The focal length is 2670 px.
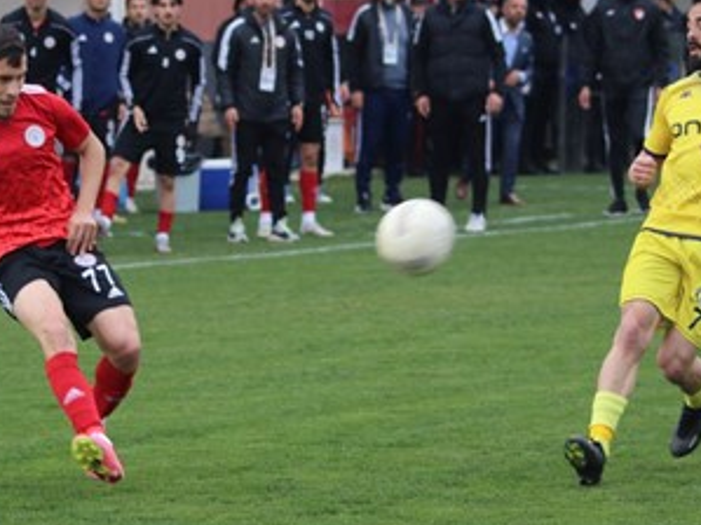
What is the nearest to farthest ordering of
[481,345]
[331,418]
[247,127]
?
[331,418], [481,345], [247,127]

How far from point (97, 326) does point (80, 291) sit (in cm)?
17

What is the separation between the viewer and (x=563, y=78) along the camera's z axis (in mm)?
30732

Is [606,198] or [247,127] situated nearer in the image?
[247,127]

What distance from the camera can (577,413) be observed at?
12520 millimetres

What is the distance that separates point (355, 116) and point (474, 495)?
20500mm

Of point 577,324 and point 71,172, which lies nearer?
point 577,324

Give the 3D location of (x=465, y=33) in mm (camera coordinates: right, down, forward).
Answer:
(965, -1920, 22441)

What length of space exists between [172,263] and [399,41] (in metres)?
5.56

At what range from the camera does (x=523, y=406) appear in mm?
12699

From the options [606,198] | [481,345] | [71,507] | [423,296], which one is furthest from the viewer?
[606,198]

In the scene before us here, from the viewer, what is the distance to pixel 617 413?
1052 centimetres

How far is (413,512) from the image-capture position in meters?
9.96

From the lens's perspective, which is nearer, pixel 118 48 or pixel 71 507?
pixel 71 507

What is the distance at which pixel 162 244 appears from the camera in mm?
21071

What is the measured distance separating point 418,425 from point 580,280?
6.84 meters

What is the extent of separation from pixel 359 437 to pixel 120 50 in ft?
36.0

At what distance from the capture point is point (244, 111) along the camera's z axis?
2167 centimetres

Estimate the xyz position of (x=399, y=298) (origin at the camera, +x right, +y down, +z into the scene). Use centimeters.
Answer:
(32, 24, 1762)

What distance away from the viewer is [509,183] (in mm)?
26016

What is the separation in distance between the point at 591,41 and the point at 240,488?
14504mm

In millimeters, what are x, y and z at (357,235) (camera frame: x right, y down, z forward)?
(59, -227, 22484)

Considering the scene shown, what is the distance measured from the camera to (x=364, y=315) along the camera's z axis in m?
16.7
